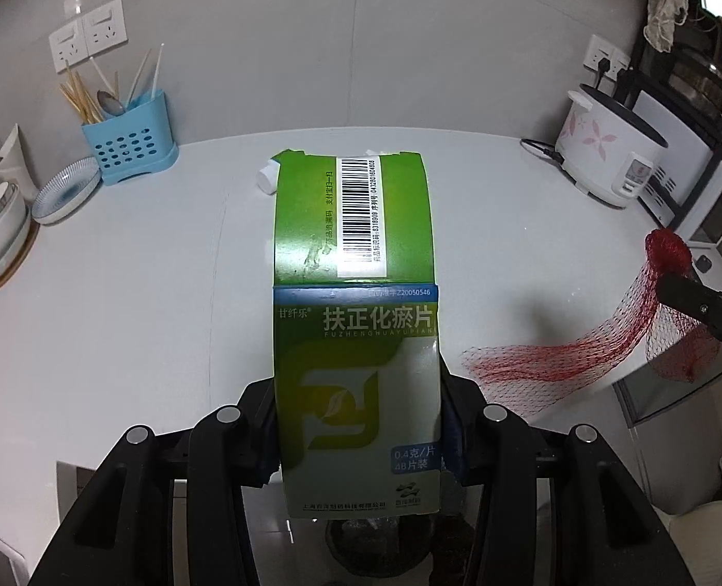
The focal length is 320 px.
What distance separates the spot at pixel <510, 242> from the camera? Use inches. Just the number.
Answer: 15.9
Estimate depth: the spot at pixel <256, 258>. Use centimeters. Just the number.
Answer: 35.2
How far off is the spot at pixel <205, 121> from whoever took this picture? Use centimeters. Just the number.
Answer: 46.8
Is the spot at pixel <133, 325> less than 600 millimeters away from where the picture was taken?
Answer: Yes.
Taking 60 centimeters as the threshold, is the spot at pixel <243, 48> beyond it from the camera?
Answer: No.
